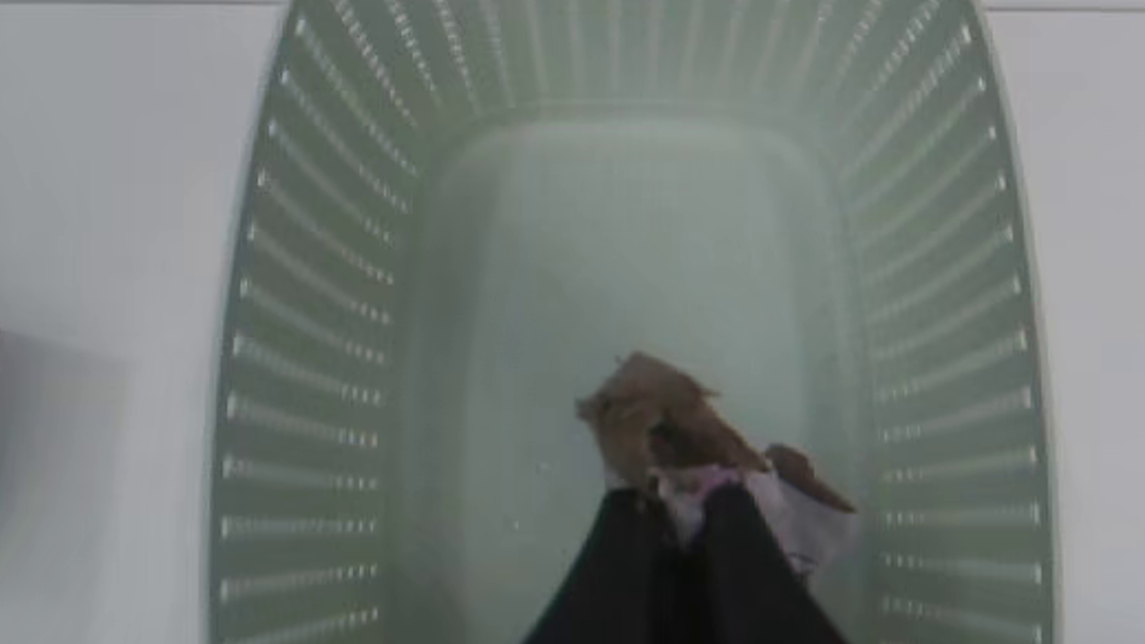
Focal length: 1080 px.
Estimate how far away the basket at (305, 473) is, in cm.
21.3
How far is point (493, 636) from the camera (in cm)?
28.1
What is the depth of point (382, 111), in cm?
27.3
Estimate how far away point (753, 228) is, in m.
0.312
